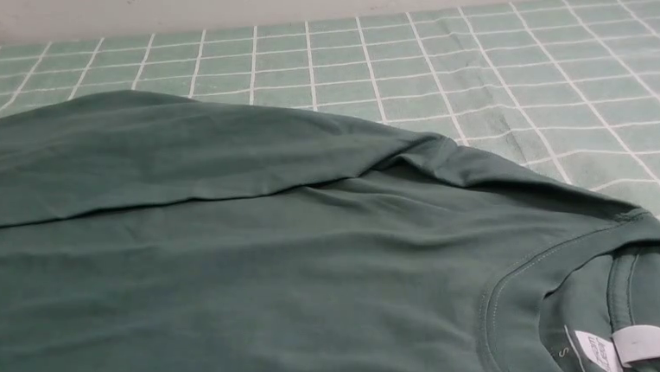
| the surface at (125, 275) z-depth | 42.0 cm |
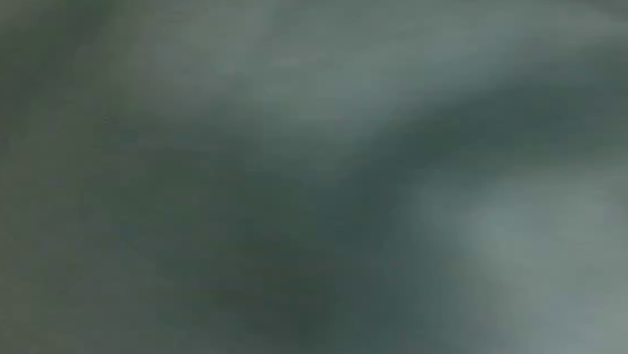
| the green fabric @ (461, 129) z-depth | 17.7 cm |
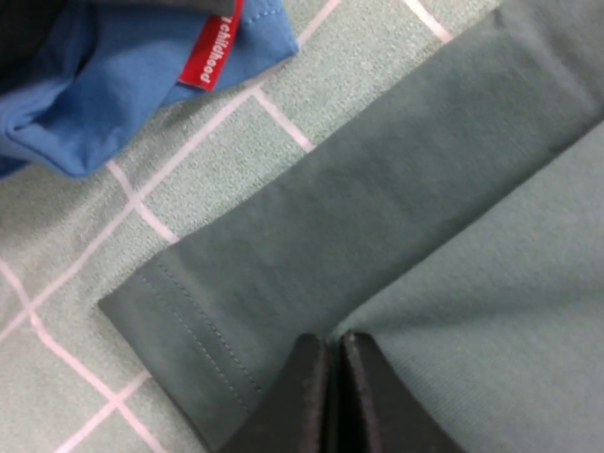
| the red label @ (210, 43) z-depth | 15.7 cm |
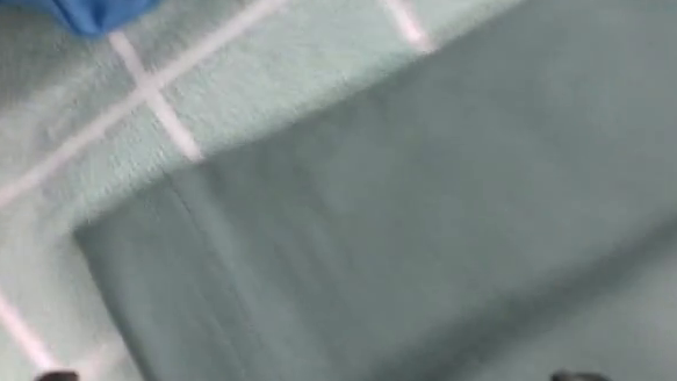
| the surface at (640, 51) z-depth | 19.1 cm |
